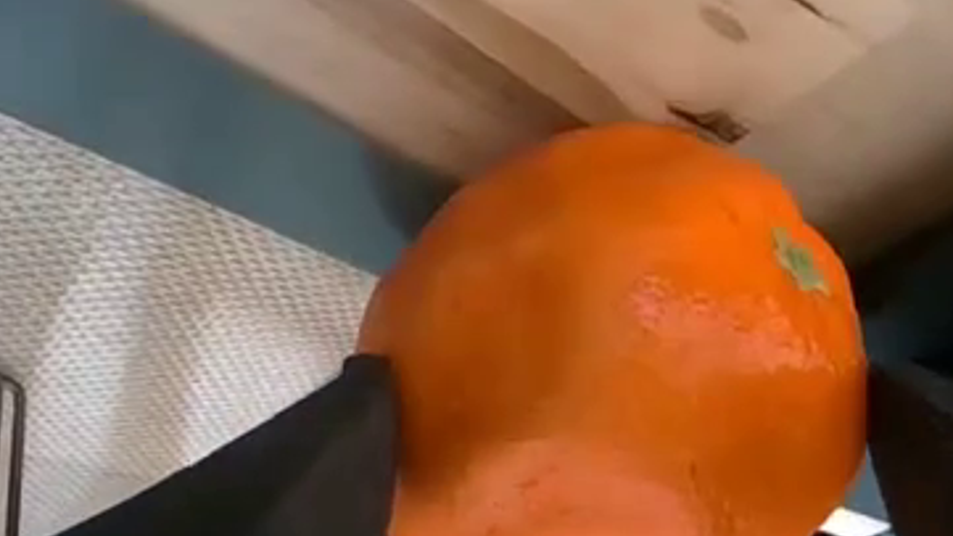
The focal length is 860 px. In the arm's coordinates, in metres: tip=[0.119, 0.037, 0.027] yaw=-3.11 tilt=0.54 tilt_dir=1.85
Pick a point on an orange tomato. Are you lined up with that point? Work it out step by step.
Orange tomato: at (624, 384)
Where the gripper would land: (649, 391)
Gap right in the picture ≈ -0.006 m
Gap up in the picture ≈ 0.015 m
Picture right, in the arm's axes = (cos(yaw), sin(yaw)) = (cos(-3.11), sin(-3.11)) = (-1.000, -0.032)
Picture up, in the arm's axes = (-sin(yaw), cos(yaw)) = (0.032, -1.000)
Move = gap right * picture right + gap up * picture up = -0.006 * (-1.000, -0.032) + 0.015 * (0.032, -1.000) = (0.006, -0.015) m
Target = tip + move = (0.119, 0.037) + (0.006, -0.015) = (0.125, 0.022) m
Length of the move = sqrt(0.006^2 + (-0.015)^2) = 0.016 m
Lined up (within 0.02 m)? 0.016 < 0.02, so yes
